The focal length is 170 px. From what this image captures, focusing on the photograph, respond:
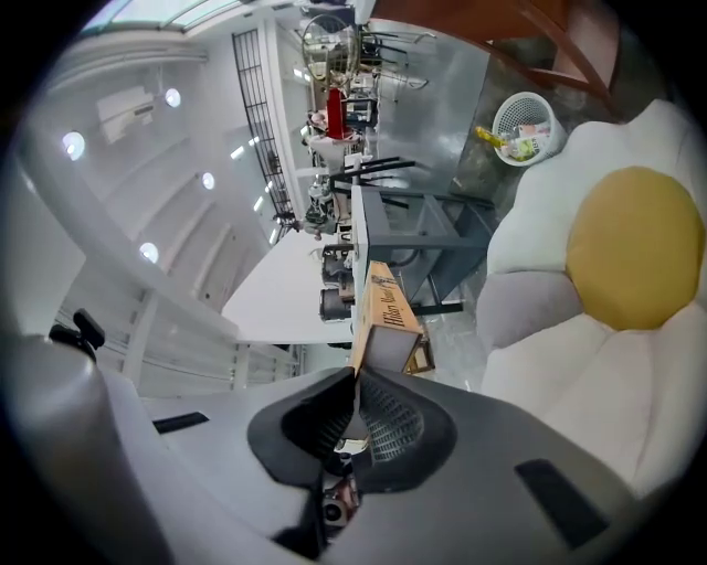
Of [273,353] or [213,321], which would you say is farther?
[273,353]

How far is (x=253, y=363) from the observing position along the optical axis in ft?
10.04

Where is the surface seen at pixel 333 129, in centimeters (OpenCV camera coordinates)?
(-37.5, -252.0, 212.0)

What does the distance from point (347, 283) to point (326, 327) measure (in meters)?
0.84

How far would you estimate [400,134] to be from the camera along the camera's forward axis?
3.674 ft

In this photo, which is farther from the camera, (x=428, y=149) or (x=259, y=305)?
(x=259, y=305)

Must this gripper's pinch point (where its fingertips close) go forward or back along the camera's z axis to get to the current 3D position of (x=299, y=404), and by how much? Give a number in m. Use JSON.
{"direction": "back", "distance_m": 0.045}

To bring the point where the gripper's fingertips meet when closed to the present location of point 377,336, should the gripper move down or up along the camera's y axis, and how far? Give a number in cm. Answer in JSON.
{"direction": "up", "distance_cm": 2.3}

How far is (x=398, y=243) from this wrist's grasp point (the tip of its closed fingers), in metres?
0.51

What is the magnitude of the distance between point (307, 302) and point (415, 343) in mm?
3189

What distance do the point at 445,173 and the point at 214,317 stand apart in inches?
117.69

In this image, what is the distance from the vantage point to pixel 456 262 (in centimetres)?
85.1

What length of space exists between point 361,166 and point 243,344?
3489mm

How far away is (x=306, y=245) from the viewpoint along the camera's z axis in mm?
4465

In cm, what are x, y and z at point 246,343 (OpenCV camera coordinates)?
(-197.0, 106.4, 261.2)

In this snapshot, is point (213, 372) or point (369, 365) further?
point (213, 372)

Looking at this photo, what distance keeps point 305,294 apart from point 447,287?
280.3cm

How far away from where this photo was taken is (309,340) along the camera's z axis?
2.63 metres

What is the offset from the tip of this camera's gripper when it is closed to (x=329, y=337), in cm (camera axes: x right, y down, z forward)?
(-42.6, 80.6, 254.5)

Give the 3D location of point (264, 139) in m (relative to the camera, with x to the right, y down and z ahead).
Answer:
(-3.124, -4.965, 4.203)

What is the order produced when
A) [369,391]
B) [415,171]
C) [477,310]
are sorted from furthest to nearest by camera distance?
[415,171], [477,310], [369,391]

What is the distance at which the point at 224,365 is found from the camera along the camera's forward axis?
2.28 meters

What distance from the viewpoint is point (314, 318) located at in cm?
289.0

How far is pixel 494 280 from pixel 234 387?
3746 millimetres

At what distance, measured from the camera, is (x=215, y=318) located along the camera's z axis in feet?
6.59

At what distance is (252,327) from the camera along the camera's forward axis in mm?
2671

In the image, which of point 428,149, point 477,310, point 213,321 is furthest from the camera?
point 213,321
